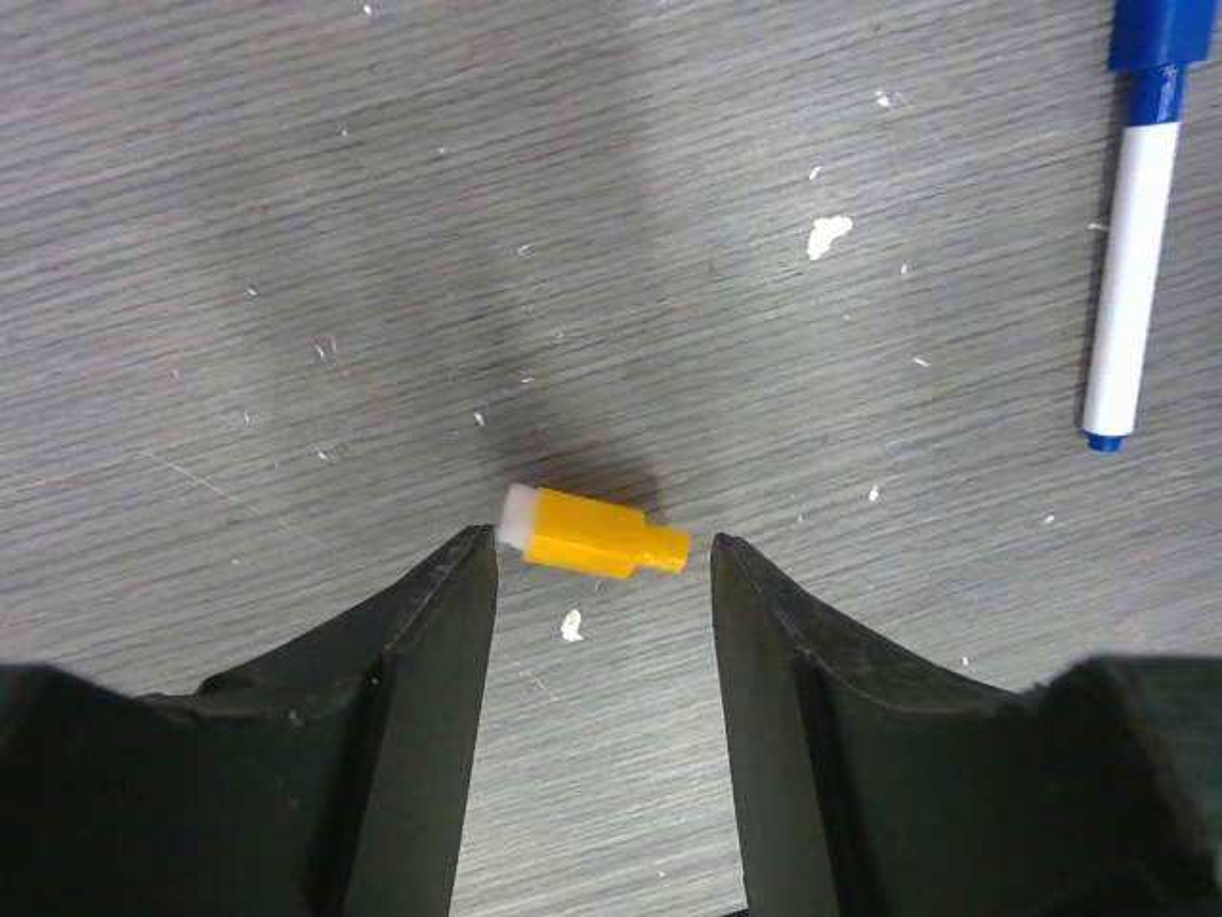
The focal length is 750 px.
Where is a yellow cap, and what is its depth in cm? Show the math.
Location: (575, 533)
Opposite edges: (504, 517), (685, 557)
Size in pixels = √((685 - 504)² + (557 - 517)²) = 185 px
Physical size ≈ 4.0 cm
Distance = focal length · physical size / size in pixels = 750 · 4.0 / 185 = 16.2 cm
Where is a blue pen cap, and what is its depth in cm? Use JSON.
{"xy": [1156, 33], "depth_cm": 14.0}
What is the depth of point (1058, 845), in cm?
4.0
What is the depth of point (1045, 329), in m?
0.170
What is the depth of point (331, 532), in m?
0.166
